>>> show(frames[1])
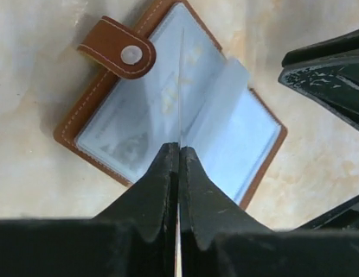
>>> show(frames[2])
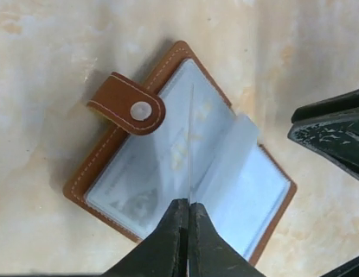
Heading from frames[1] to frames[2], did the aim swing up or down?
Up
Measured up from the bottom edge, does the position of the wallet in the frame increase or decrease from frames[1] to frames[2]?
Decrease
